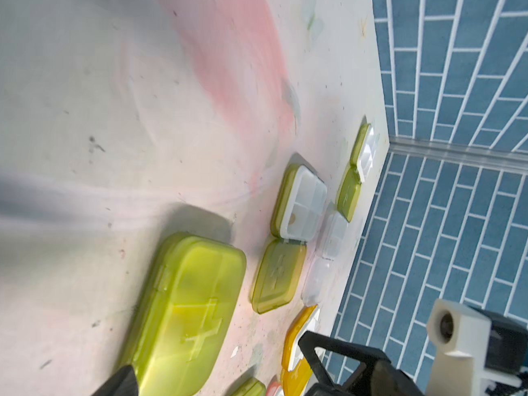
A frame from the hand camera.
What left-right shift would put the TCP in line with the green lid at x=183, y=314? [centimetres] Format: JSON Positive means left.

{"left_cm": 3.9}

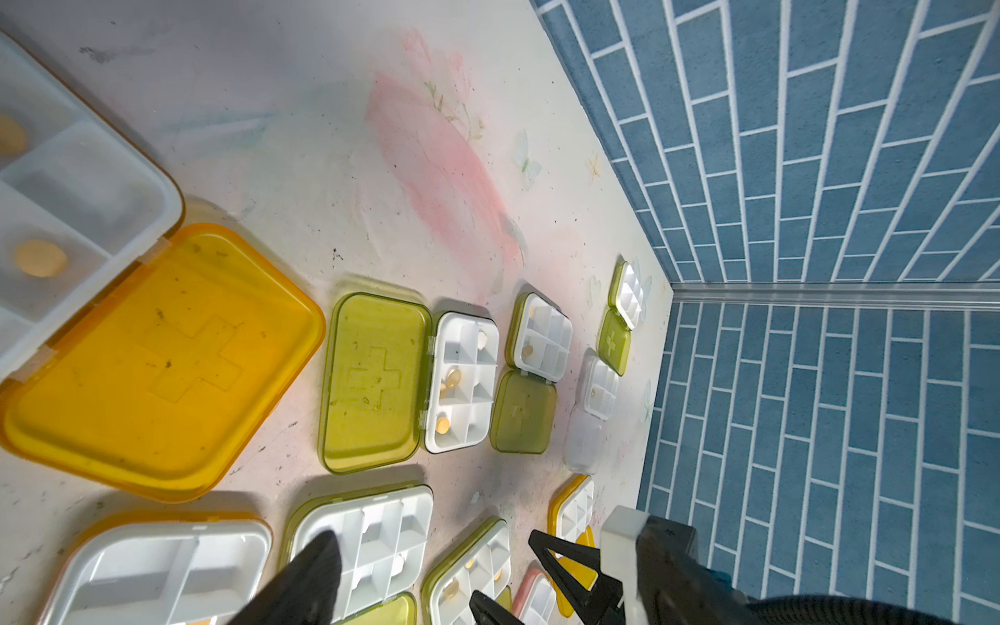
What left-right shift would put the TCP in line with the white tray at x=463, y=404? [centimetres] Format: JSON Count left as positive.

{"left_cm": 1.9}

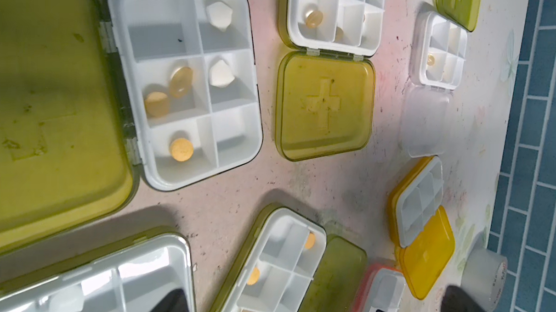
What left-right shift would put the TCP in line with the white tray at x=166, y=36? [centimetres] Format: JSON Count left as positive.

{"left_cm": 6.8}

